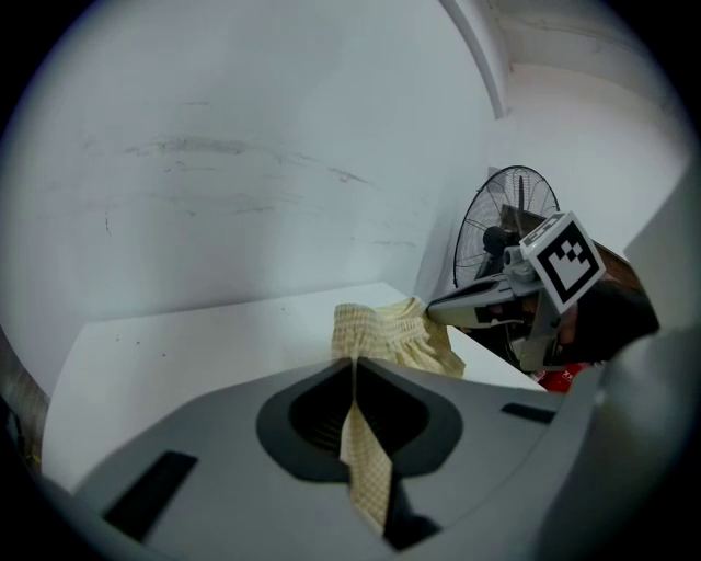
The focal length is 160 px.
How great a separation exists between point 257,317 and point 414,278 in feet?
2.202

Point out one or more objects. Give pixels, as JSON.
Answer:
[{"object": "pants", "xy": [388, 330]}]

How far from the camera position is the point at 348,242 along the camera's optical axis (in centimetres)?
41.8

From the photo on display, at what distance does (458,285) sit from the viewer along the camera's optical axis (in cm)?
66.2

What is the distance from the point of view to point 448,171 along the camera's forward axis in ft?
1.867

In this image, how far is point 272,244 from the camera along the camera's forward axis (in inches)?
11.85

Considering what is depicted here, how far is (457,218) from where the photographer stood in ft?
2.656

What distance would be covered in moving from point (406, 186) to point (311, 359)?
52.4 cm

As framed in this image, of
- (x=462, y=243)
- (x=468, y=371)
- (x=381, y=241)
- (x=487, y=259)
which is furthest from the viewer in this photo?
(x=487, y=259)

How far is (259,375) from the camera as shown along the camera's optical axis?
0.604 ft

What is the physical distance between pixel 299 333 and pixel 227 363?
0.123 metres

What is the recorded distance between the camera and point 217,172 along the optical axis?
0.189 metres

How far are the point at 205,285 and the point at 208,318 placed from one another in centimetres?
6.1

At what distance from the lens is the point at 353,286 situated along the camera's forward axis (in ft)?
1.609

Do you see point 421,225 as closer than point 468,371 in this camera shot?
No

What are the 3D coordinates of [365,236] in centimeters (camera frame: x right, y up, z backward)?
(4.0, 12.0, -44.4)

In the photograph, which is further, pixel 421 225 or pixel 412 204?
pixel 421 225

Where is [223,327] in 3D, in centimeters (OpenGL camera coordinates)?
(-21.5, -8.1, -23.4)
